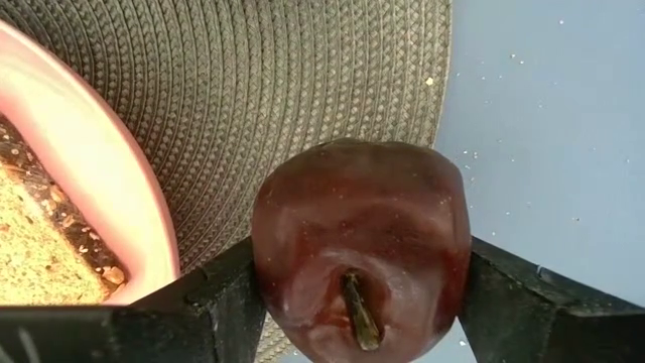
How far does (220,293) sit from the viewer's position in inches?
2.47

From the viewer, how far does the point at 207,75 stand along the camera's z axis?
131 millimetres

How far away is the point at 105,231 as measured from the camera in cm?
14.2

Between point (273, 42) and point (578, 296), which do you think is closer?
point (578, 296)

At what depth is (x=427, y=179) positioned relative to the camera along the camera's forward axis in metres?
0.07

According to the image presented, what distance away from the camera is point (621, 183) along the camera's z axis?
135mm

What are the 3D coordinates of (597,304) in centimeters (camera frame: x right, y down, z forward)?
(4.9, 2.1, 5.8)

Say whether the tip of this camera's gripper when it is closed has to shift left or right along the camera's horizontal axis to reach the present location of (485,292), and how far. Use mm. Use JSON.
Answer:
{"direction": "right", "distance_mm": 29}

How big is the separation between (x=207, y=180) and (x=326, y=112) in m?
0.06

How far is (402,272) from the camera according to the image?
0.223 feet

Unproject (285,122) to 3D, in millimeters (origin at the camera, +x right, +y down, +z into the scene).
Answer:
(-16, -25, 134)

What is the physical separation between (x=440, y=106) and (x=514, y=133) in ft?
0.11

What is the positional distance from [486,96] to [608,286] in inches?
4.15

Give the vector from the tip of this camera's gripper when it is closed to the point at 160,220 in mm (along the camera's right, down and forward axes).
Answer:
(-67, -6, 3)

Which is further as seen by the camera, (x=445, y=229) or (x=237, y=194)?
(x=237, y=194)

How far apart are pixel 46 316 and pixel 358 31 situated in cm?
12.4

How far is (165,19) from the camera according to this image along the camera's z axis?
0.414 ft

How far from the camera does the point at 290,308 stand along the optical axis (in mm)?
74

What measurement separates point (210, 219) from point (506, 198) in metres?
0.13

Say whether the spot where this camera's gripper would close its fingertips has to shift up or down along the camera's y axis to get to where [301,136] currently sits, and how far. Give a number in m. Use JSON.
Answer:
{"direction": "up", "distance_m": 0.038}

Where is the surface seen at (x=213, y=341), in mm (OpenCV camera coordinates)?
(-21, 29, 61)

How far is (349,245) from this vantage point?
0.07 meters

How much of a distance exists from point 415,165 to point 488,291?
35mm

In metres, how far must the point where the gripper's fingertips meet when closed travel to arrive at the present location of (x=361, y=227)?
0.04
